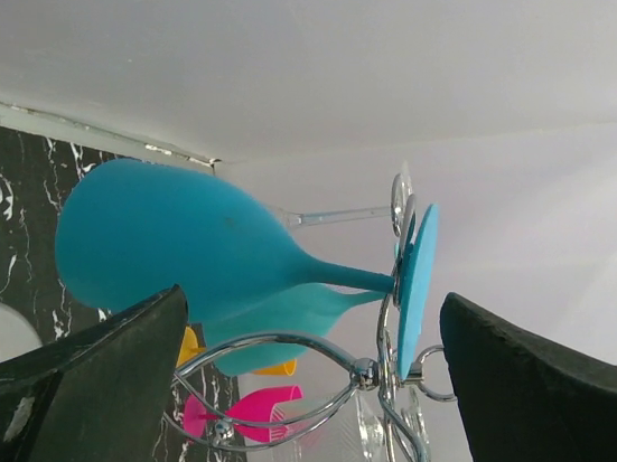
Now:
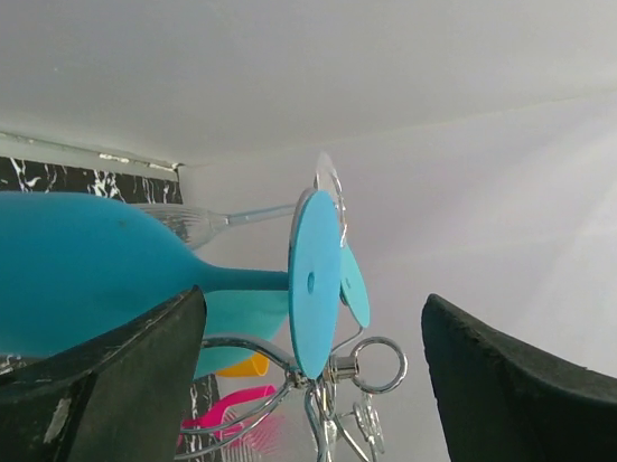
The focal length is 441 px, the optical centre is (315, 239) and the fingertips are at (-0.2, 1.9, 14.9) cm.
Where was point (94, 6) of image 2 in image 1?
[183, 2]
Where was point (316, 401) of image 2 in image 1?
[387, 403]
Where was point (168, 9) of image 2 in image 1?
[250, 8]
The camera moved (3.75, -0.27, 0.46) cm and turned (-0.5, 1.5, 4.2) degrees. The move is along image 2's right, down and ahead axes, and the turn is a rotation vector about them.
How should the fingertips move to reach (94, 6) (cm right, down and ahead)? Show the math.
Same point in image 1: (183, 2)
Lens distortion: small
With the camera's turn undone = (183, 2) rotated by (0.5, -1.5, -4.2) degrees = (152, 6)
Parallax in x = 152 − 94 = 58 px
Pixels from centre = 152 − 315 = -163 px
Depth = (focal length × move right − pixels from centre × move ahead) / parallax = (441 × 3.75 − (-163) × 0.46) / 58 = (1653.75 − (-74.98)) / 58 = 1728.73 / 58 = 29.8 cm
Right of the camera ≈ -15.2 cm
Down from the camera ≈ -16.1 cm
From the fingertips = (right, down, depth) − fingertips = (-15.2, -16.1, 29.8) − (-0.2, 1.9, 14.9) = (-15.0, -18.0, 14.9) cm
Between the fingers? no
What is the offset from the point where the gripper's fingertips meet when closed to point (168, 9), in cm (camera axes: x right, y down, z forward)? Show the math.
Same point in image 1: (250, 8)
Lens distortion: small
With the camera's turn undone = (250, 8) rotated by (0.5, -1.5, -4.2) degrees = (221, 8)
Parallax in x = 221 − 168 = 53 px
Pixels from centre = 221 − 315 = -94 px
Depth = (focal length × move right − pixels from centre × move ahead) / parallax = (441 × 3.75 − (-94) × 0.46) / 53 = (1653.75 − (-43.24)) / 53 = 1696.99 / 53 = 32.0 cm
Right of the camera ≈ -10.8 cm
Down from the camera ≈ -17.0 cm
From the fingertips = (right, down, depth) − fingertips = (-10.8, -17.0, 32.0) − (-0.2, 1.9, 14.9) = (-10.6, -18.9, 17.1) cm
Between the fingers? no
